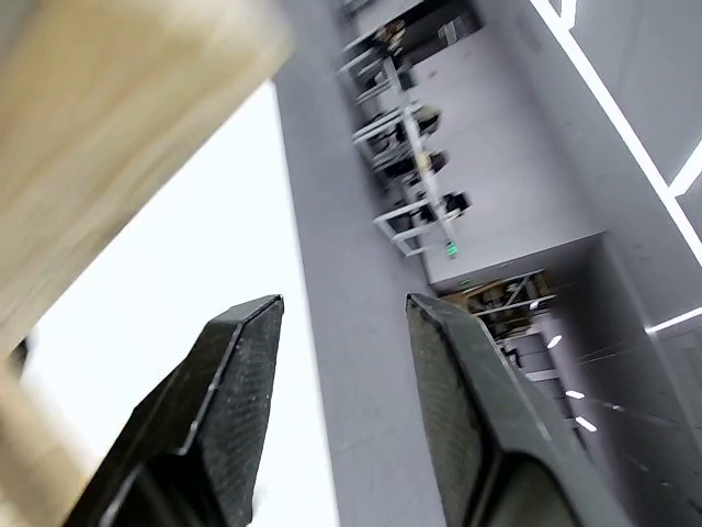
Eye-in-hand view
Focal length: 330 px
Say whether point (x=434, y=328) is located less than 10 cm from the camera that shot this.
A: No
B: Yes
B
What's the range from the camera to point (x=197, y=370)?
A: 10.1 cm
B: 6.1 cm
B
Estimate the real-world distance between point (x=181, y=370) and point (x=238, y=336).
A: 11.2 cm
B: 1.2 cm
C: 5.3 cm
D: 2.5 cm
B
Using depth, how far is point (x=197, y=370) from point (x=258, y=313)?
2.0 cm
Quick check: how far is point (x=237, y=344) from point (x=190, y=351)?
0.9 cm
